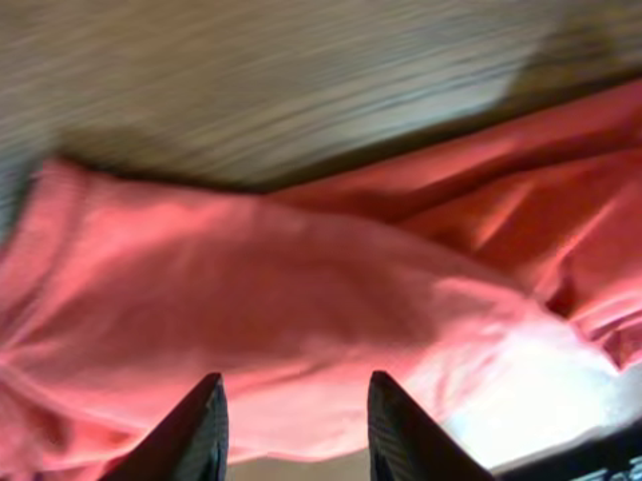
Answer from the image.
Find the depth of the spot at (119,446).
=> 16.5 centimetres, roughly.
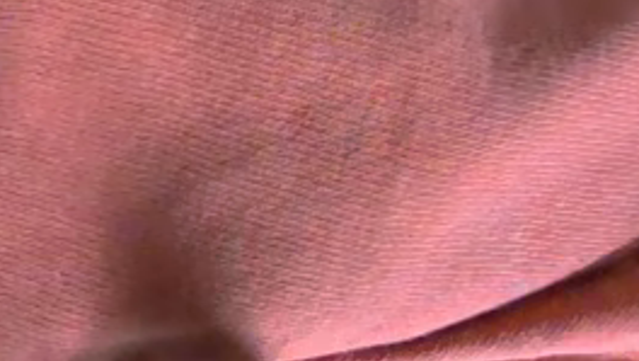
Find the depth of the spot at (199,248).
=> 10.7 centimetres, roughly.
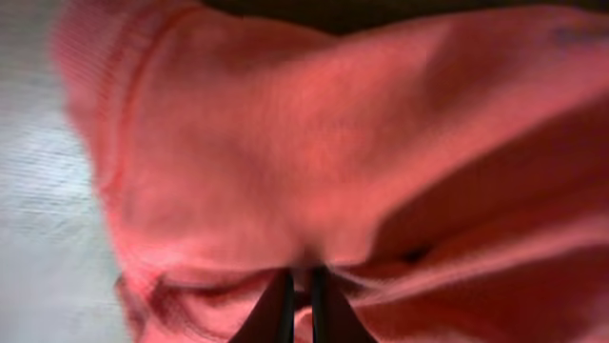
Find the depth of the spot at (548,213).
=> 10.6 centimetres, roughly.
